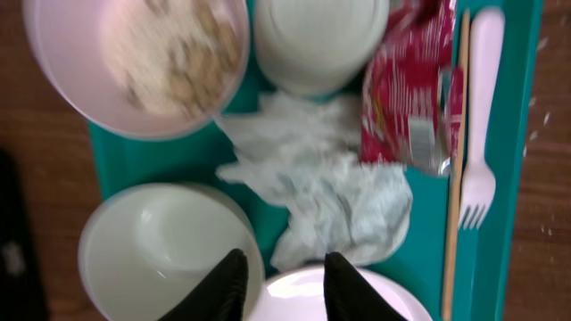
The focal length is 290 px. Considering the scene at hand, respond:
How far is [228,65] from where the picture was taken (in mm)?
188

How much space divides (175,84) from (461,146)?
20.7 centimetres

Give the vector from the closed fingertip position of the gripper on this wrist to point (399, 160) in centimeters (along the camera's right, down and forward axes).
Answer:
(6.3, -3.4, 6.3)

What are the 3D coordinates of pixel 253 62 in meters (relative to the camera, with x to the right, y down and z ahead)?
(-0.023, -0.070, 0.205)

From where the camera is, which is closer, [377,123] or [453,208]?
[377,123]

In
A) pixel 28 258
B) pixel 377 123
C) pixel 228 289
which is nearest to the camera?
pixel 228 289

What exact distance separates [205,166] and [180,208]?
36mm

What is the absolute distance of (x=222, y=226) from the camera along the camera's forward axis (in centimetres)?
21.8

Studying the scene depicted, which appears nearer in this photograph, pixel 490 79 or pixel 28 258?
pixel 490 79

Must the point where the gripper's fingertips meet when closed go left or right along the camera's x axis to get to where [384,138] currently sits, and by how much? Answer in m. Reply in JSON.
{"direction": "right", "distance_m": 0.054}

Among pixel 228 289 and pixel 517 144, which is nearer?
pixel 228 289

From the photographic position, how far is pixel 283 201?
8.33 inches

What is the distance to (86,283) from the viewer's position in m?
0.199

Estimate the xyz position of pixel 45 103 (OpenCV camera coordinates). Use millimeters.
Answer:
(-180, -43, 214)

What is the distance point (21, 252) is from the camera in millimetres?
225

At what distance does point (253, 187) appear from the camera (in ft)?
0.681

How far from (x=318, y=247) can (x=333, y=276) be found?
145 mm

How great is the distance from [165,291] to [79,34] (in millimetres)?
193

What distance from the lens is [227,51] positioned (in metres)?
0.186

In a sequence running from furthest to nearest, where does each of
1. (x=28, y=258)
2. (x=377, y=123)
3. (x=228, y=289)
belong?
(x=28, y=258)
(x=377, y=123)
(x=228, y=289)

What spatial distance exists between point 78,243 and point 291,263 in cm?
17.8

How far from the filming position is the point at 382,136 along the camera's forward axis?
0.515ft

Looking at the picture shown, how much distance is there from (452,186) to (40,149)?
31.6 centimetres

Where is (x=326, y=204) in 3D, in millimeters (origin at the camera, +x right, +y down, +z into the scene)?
(29, 31, 211)

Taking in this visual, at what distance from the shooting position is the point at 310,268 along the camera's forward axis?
21.8cm

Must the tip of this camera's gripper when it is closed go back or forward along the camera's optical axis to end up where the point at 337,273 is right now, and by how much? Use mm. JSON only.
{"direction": "back", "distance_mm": 18}

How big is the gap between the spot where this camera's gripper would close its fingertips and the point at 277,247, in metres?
0.138
